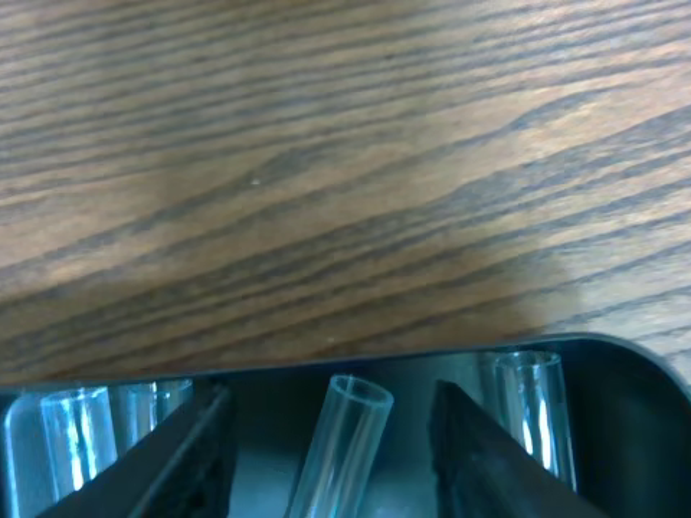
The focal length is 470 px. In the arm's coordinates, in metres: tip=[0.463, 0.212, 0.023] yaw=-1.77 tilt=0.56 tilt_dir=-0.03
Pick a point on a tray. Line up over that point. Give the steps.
Tray: at (629, 377)
Spot straight below the gripper: (345, 379)
Offset right in the picture ≈ 0.064 m
Offset up in the picture ≈ 0.008 m
Picture right, in the arm's axes = (cos(yaw), sin(yaw)) = (cos(-1.77), sin(-1.77)) = (-0.198, -0.980)
Picture up, in the arm's axes = (-sin(yaw), cos(yaw)) = (0.980, -0.198)
Move = offset right × picture right + offset up × picture up = 0.064 × (-0.198, -0.980) + 0.008 × (0.980, -0.198) = (-0.005, -0.064) m
Goal = tip + move = (0.463, 0.212) + (-0.005, -0.064) = (0.458, 0.148) m
Distance to move = √((-0.005)² + (-0.064)²) = 0.064 m
Lined up before moving (within 0.02 m)? 0.064 ≥ 0.02, so no
